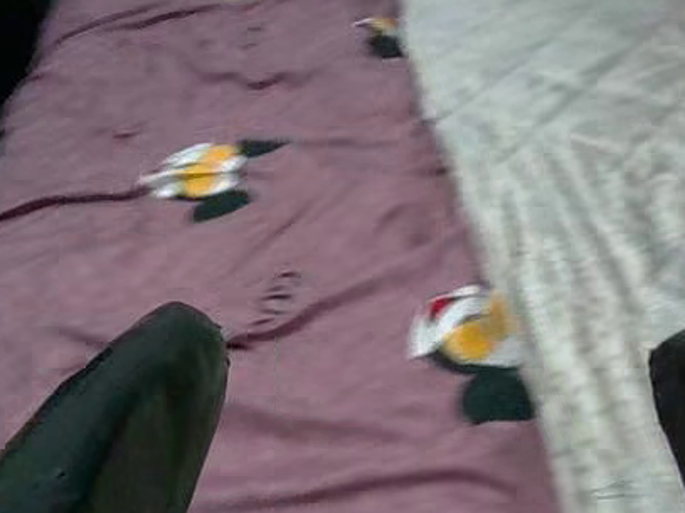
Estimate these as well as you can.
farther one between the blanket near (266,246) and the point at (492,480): the blanket near (266,246)
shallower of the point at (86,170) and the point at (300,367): the point at (300,367)
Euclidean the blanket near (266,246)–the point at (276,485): 22.4 cm
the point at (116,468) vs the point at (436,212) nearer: the point at (116,468)
